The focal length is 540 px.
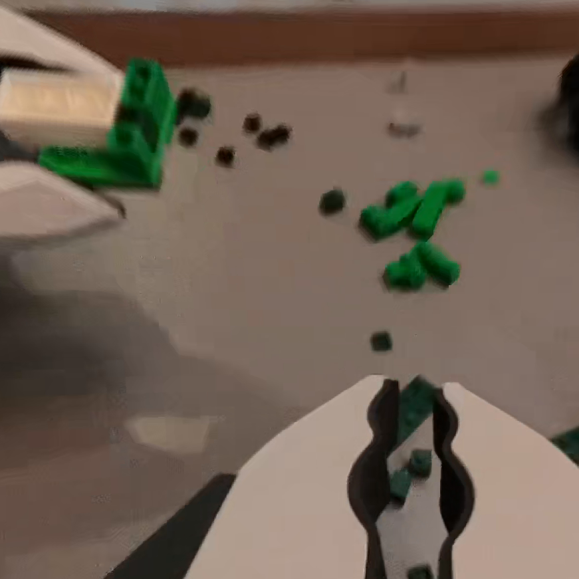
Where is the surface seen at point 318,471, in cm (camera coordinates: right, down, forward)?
(0.6, 3.3, 9.2)

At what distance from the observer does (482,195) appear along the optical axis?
12.39 inches

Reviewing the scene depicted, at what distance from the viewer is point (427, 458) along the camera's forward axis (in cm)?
19.2

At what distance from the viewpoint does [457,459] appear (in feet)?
0.29

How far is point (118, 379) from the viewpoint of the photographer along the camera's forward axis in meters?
0.24

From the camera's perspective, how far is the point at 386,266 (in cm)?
28.0

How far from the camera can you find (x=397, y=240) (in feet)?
0.96

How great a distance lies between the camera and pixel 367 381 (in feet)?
0.40

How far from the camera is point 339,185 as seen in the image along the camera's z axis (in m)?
0.33

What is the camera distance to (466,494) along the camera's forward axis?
0.08 m
